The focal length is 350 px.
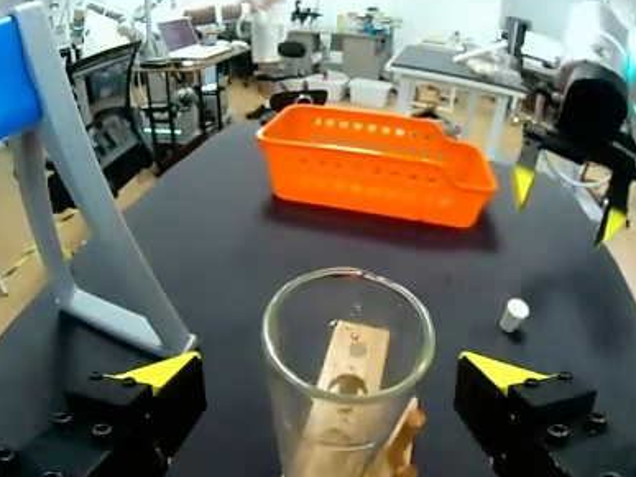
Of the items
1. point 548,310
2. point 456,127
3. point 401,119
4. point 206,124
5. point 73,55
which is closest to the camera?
point 548,310

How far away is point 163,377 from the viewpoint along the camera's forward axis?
0.087 meters

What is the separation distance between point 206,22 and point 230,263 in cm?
575.1

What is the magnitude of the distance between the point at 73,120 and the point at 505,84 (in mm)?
1808

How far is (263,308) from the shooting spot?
0.309 meters

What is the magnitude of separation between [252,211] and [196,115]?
2371 millimetres

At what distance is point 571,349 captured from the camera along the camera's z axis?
263 millimetres

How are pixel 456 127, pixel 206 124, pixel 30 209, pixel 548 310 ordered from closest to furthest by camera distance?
pixel 30 209 → pixel 548 310 → pixel 456 127 → pixel 206 124

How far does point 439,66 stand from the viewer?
1571mm

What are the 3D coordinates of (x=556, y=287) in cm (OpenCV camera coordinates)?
(27.4, 5.8, 33.2)

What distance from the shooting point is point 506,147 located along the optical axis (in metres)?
2.730

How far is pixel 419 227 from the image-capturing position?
0.414m

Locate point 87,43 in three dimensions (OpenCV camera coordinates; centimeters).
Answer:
(-192.0, -159.0, 208.3)

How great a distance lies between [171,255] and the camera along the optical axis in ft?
1.176

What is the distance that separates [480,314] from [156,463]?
0.307 m

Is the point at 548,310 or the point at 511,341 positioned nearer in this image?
the point at 511,341

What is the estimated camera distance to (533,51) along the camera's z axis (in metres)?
3.676

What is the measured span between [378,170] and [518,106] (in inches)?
187.39

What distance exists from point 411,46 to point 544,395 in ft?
9.324

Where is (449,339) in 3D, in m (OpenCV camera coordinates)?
(0.115, 0.090, 0.283)

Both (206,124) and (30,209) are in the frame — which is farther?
(206,124)

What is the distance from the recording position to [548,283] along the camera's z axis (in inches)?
13.25

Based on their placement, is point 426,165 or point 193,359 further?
point 426,165
